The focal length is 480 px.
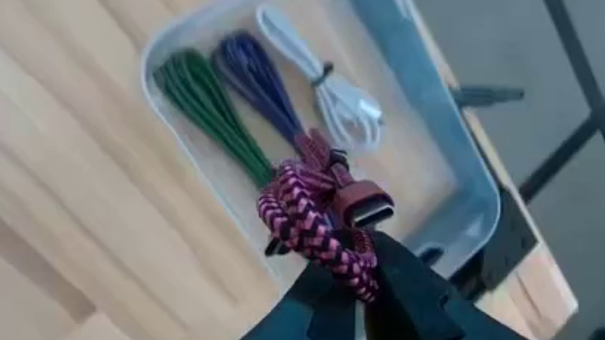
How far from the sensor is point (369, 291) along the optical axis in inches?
3.19

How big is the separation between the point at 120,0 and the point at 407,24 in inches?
7.13

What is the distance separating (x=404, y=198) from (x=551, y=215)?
54.96 inches

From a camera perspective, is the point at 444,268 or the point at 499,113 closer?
the point at 444,268

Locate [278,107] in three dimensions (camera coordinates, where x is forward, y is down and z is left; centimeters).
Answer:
(30.1, -3.9, 1.5)

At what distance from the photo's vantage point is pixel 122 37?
0.901 feet

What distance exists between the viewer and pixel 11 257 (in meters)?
0.268

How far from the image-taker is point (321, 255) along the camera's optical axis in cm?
8.2

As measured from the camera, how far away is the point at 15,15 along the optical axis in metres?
0.255

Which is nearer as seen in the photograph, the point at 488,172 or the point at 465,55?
the point at 488,172

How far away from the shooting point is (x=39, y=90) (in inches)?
10.35

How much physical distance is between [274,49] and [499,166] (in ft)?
0.643

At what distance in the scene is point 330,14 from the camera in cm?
31.8

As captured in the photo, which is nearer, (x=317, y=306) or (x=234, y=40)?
(x=317, y=306)

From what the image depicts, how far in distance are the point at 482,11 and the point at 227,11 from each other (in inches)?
48.71

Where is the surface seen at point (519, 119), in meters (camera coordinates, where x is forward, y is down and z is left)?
(1.438, -0.156, -0.665)

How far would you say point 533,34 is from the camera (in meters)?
1.417
